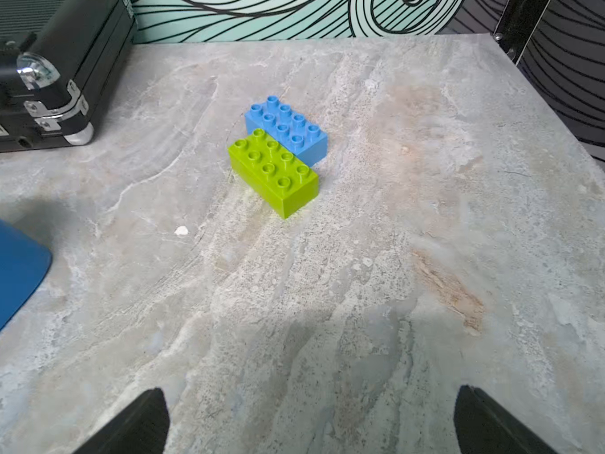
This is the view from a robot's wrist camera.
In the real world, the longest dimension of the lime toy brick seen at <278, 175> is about 2.6 in.
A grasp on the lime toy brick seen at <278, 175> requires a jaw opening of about 1.4 in.
